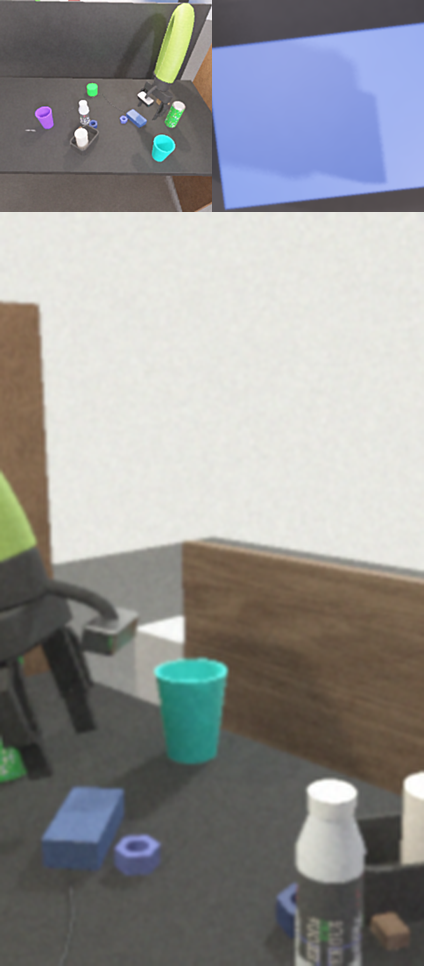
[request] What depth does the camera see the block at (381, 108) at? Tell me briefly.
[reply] About 0.146 m from the camera.
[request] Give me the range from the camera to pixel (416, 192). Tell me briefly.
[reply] That's 0.177 m.
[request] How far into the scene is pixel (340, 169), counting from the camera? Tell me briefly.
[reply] Its depth is about 0.146 m.
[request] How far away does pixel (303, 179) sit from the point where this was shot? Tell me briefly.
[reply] About 0.144 m.
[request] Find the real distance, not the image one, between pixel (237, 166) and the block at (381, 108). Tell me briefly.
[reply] About 0.044 m.
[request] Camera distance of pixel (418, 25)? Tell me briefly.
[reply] 0.145 m.
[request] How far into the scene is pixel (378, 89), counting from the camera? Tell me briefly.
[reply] I'd estimate 0.145 m.
